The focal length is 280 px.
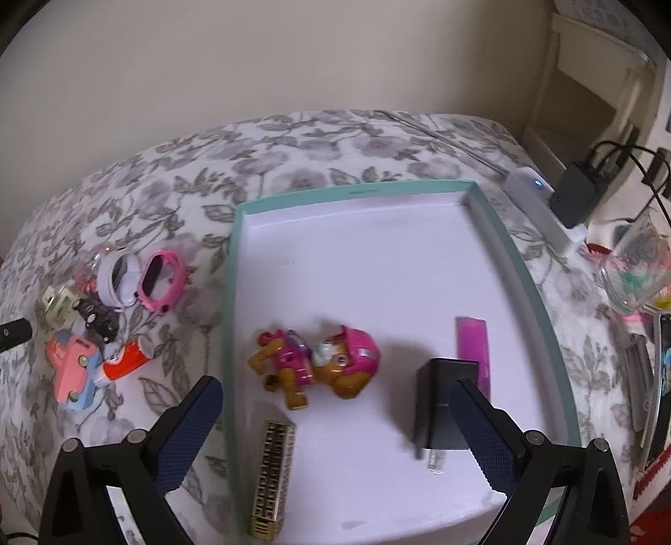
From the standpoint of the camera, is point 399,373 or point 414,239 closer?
point 399,373

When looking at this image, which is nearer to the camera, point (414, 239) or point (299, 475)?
point (299, 475)

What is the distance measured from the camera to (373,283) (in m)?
0.213

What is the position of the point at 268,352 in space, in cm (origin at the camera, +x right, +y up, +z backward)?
(-4.2, -4.9, -16.2)

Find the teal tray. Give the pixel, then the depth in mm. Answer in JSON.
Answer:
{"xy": [232, 296], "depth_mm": 191}

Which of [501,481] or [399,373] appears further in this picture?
[399,373]

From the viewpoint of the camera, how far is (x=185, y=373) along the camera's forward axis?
18.1 cm

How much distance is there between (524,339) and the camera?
17.8 centimetres

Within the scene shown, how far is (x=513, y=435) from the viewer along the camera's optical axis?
2.35 inches

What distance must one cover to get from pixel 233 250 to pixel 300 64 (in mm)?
350

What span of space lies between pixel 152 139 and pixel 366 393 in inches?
22.55

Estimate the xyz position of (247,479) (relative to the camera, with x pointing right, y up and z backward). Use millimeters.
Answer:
(-58, -133, -134)

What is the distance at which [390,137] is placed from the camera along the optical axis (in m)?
0.342

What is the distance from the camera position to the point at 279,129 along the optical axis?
371 mm

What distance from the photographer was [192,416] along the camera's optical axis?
74mm

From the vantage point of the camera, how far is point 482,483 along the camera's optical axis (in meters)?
0.123

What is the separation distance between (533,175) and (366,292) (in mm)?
259

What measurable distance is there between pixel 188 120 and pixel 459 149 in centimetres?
45.6
